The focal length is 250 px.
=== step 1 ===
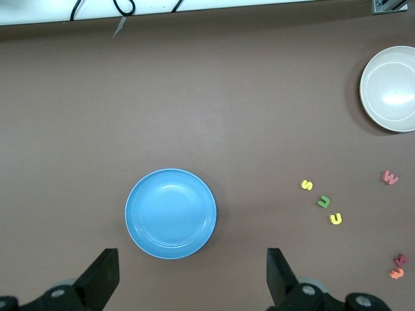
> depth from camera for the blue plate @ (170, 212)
22.3 inches
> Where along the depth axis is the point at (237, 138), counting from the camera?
22.8 inches
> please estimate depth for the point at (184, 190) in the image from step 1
22.3 inches
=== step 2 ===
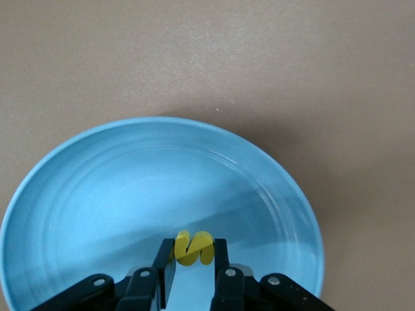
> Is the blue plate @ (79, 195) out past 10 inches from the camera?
No
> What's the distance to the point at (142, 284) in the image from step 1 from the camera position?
22.3 inches
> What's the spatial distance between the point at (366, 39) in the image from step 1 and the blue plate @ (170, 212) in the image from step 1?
24.2 inches
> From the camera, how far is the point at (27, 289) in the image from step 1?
21.9 inches
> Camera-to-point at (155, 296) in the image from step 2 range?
4.3 inches
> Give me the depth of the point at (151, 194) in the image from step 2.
6.5 inches
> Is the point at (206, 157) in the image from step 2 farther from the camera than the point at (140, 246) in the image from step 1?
No
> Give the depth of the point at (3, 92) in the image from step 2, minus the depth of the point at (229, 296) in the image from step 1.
-16.4 inches
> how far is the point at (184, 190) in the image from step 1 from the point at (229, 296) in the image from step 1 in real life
10.4 inches
